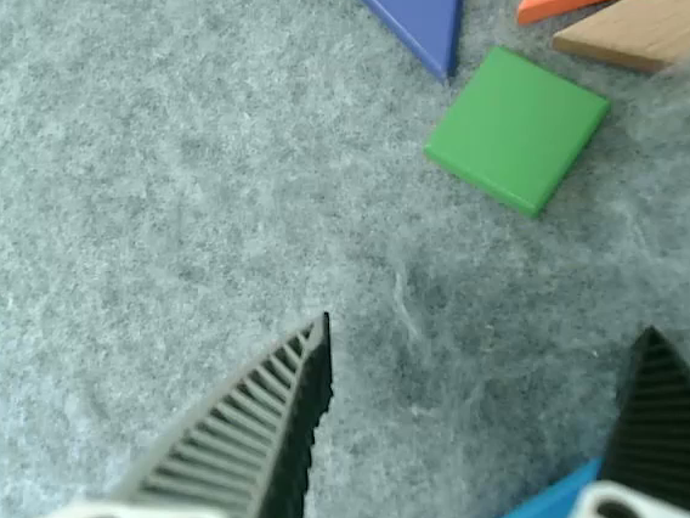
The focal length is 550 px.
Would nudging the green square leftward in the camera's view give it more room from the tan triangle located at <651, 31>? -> yes
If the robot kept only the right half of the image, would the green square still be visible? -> yes
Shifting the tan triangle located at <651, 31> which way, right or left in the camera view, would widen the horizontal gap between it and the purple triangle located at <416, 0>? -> right
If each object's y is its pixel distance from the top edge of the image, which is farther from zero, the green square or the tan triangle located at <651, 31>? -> the green square
